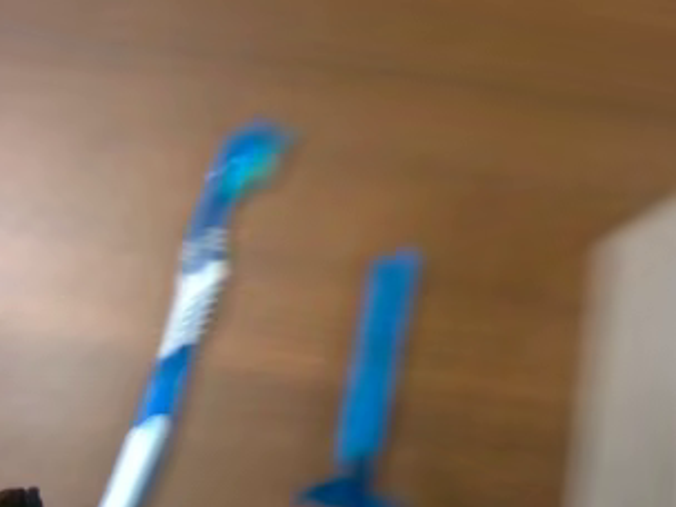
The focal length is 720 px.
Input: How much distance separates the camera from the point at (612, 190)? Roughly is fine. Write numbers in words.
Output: Thirty-five centimetres.
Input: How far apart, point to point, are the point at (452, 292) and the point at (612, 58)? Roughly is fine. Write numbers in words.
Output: Fifteen centimetres.
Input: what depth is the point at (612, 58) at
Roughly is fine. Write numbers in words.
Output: Thirty-six centimetres.
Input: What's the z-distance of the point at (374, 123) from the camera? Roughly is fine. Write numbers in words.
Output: Thirty-five centimetres.
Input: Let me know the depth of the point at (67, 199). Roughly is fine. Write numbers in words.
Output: Thirty-four centimetres.
